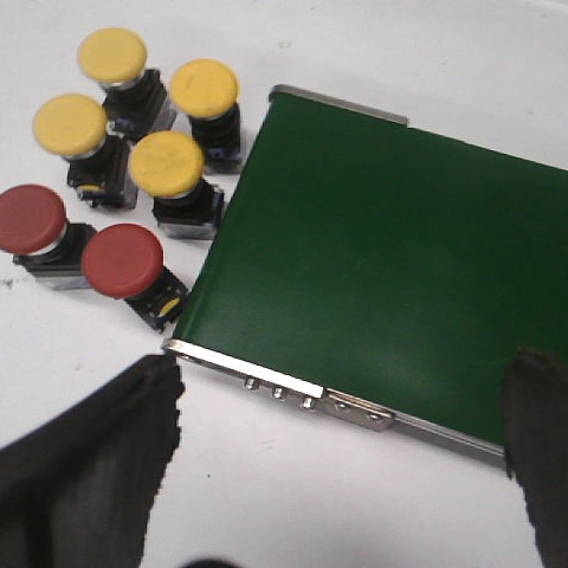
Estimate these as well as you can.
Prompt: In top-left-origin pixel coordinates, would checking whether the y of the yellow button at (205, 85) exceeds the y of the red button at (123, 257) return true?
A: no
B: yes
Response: A

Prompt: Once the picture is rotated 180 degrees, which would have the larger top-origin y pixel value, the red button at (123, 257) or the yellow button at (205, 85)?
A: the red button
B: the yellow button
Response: B

